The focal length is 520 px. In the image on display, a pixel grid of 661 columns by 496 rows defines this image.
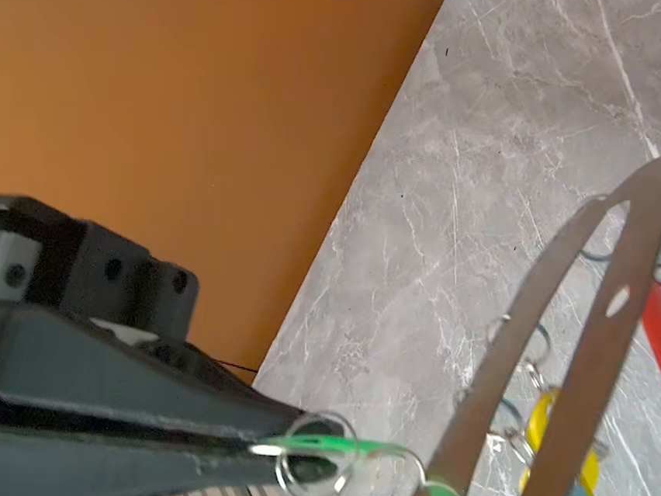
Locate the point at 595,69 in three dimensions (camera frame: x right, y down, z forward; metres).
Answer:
(0.260, -0.165, 0.467)

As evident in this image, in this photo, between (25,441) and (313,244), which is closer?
(25,441)

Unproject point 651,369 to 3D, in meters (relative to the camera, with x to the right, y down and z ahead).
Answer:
(0.228, 0.082, 0.337)

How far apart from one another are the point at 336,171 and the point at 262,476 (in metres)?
0.660

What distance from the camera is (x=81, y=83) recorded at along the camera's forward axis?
0.620 m

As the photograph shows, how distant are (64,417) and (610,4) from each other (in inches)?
21.81

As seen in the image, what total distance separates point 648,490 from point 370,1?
25.42 inches

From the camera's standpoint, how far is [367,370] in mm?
581

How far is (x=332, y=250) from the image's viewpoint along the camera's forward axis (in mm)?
727

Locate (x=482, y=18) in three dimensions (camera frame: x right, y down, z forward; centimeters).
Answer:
(19.8, -28.0, 64.2)

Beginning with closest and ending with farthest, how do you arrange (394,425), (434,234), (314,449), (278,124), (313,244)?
(314,449)
(394,425)
(434,234)
(278,124)
(313,244)

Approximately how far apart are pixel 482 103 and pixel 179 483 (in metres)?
0.539

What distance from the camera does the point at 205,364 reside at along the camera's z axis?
7.21 inches

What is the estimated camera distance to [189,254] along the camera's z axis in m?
0.719

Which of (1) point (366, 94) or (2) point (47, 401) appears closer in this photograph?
(2) point (47, 401)

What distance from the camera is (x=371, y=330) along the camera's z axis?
0.602 meters

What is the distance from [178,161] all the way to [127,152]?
0.054 meters

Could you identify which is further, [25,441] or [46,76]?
[46,76]

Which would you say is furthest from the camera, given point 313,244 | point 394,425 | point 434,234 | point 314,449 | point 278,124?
point 313,244

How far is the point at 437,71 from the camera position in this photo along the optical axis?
682 mm

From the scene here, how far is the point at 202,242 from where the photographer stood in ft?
2.363

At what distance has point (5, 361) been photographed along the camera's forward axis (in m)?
0.143

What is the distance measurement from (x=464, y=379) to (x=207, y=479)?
372 mm
